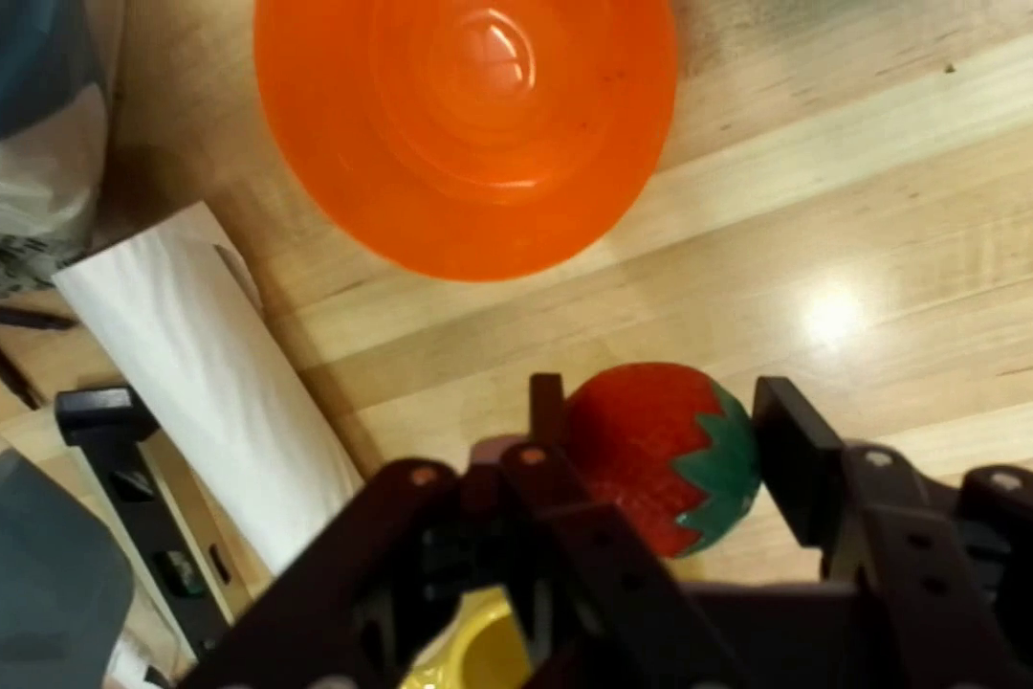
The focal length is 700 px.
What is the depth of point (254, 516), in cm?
28.8
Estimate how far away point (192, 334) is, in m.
0.255
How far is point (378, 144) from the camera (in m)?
0.242
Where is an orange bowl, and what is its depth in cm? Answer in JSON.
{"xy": [471, 113], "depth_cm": 24.4}
